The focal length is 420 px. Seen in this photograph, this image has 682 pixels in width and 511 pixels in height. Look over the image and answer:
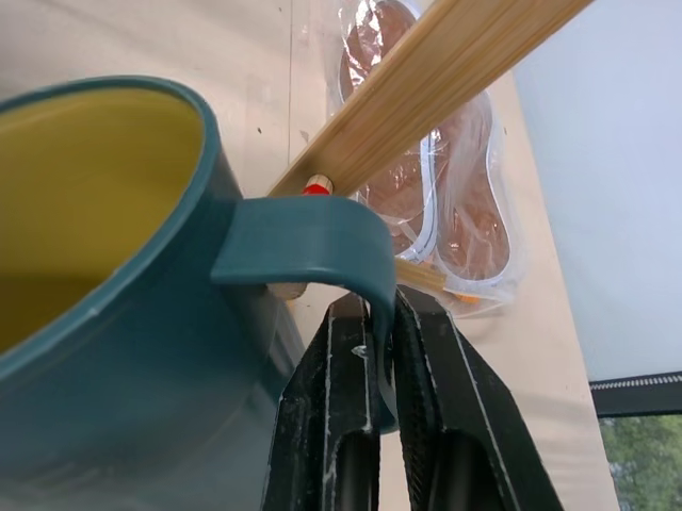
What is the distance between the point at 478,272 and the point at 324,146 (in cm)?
23.0

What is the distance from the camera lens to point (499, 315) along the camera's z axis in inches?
16.22

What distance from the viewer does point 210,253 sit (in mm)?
67

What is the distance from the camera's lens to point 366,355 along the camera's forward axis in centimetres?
7.0

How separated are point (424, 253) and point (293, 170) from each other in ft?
0.58

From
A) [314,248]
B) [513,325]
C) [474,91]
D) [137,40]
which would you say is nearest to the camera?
[314,248]

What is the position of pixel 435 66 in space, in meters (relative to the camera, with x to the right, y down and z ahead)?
(0.022, -0.041, 0.091)

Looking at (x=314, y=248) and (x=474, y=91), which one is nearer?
(x=314, y=248)

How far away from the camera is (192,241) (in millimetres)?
62

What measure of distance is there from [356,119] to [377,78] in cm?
1.3

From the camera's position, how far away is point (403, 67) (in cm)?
9.3

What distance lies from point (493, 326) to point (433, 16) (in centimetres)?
36.3

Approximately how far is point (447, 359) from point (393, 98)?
0.07 m

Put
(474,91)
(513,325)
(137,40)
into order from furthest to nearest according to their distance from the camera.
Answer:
(513,325) → (137,40) → (474,91)

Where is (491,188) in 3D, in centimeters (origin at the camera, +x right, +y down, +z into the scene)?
(13.3, -5.6, 35.5)

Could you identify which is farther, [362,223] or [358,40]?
[358,40]

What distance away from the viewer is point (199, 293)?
0.07 meters

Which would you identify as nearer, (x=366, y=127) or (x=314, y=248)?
(x=314, y=248)

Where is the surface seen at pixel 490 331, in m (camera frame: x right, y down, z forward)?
(0.147, 0.072, 0.396)

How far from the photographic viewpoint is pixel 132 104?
0.08 metres

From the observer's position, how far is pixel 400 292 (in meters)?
0.09

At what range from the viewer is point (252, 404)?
93 mm

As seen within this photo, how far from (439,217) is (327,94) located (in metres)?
0.17
